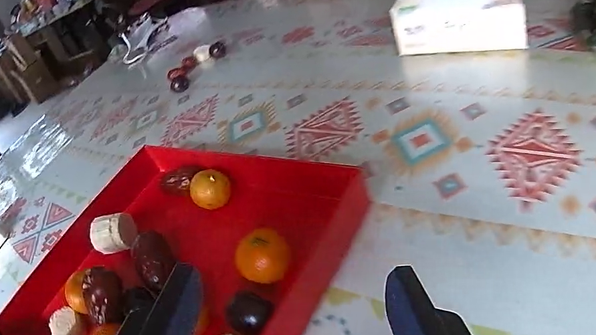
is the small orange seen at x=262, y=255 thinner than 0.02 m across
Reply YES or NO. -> NO
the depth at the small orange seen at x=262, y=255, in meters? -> 0.243 m
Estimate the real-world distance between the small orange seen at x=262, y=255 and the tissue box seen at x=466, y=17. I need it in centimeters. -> 30.1 cm
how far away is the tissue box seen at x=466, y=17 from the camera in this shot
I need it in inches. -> 14.2 in
